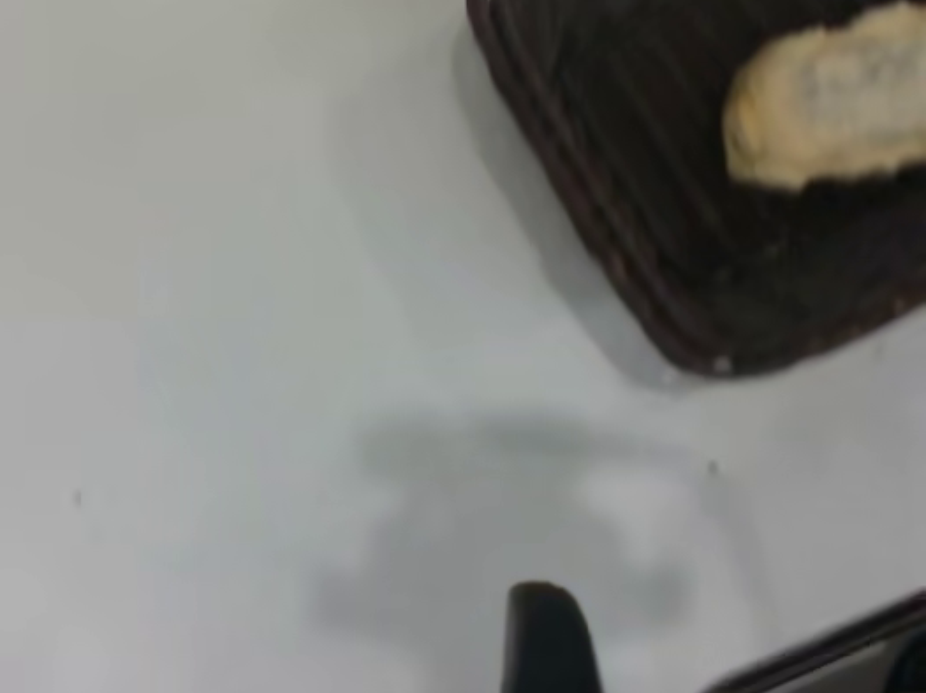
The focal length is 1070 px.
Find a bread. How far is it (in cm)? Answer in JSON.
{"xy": [830, 95], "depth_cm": 43.0}
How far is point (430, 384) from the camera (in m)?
0.51
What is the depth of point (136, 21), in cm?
52.7
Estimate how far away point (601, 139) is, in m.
0.49
